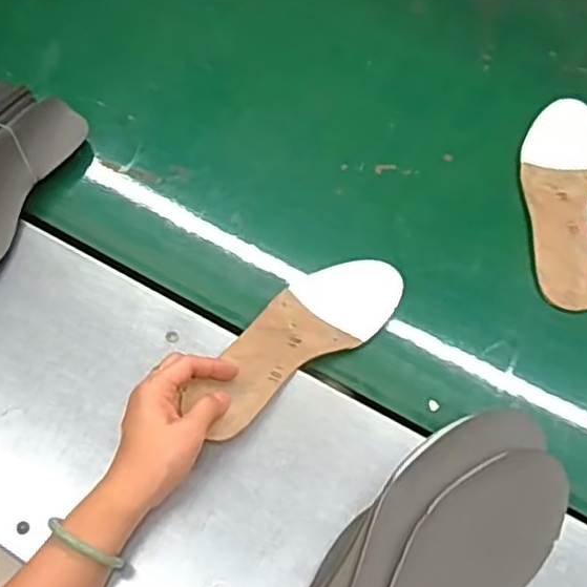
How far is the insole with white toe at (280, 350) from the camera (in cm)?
60.7
